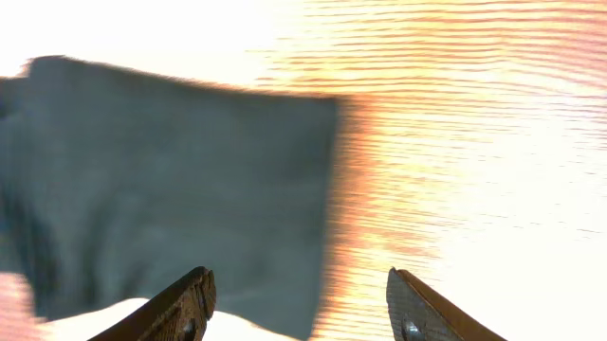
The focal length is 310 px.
(1) Teleop check — nudging the hand 16cm forward, would it still be short of the dark fabric located at [165, 173]? Write 1 for yes and 0 for no.
Solution: 0
(2) In which direction and by how much should the end effector translate sideways to align with the dark fabric located at [165, 173]? A rough figure will do. Tell me briefly.
Solution: About 8cm left, I think.
